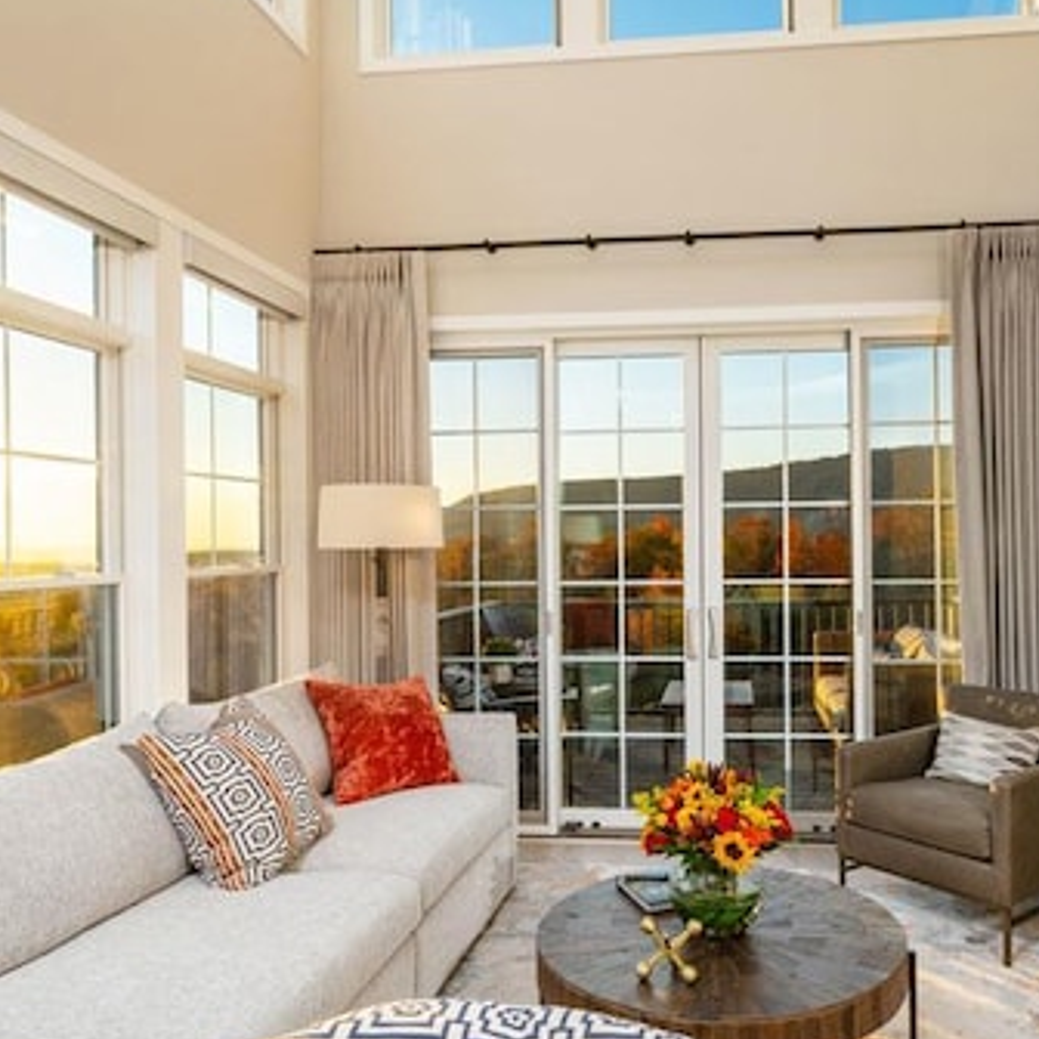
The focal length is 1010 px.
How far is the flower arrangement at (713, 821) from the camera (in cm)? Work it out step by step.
Edges: (640, 821), (792, 822)
Real size ≈ 35.5 cm
Apparent size = √((792 - 640)² + (822 - 821)²) = 152 px
Distance = focal length · real size / apparent size = 1010 · 35.5 / 152 = 235.9 cm
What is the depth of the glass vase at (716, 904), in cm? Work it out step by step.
Edges: (671, 899), (761, 899)
Real size ≈ 21.0 cm
Apparent size = 761 - 671 = 90 px
Distance = focal length · real size / apparent size = 1010 · 21.0 / 90 = 235.7 cm
